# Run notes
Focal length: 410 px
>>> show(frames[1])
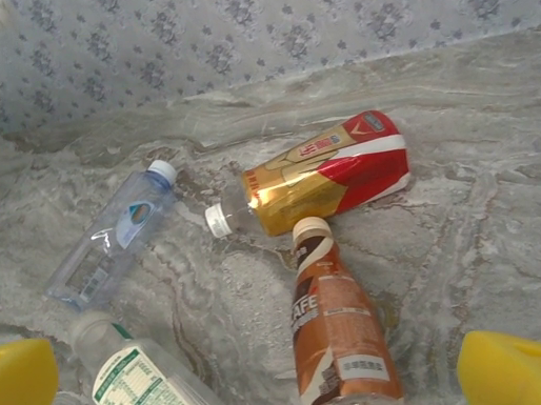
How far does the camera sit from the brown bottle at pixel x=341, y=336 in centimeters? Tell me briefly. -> It's 24.4 centimeters away.
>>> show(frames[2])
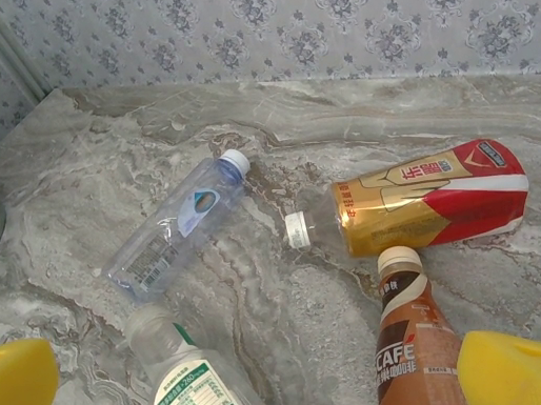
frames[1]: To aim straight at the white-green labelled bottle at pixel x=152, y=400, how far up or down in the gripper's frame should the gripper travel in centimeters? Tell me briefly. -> 14.9 centimeters down in the wrist view.
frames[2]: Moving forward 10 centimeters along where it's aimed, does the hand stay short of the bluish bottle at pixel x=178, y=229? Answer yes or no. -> yes
